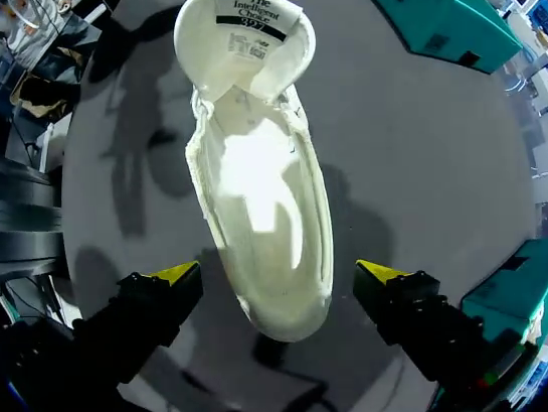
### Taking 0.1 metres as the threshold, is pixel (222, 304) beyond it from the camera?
yes

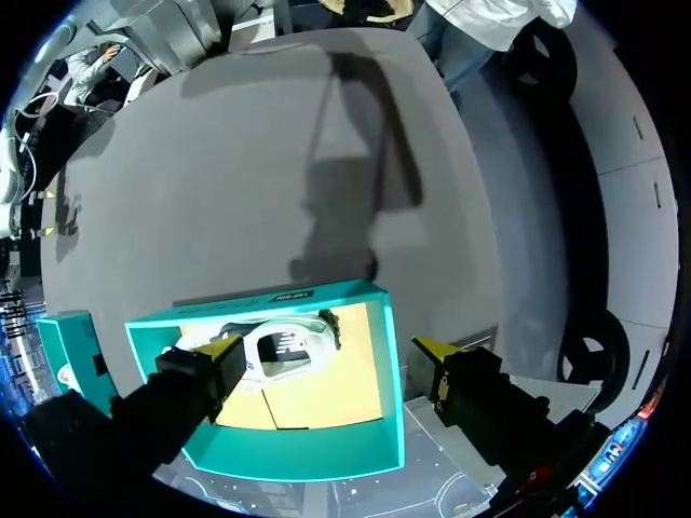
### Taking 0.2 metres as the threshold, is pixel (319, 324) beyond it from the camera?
yes

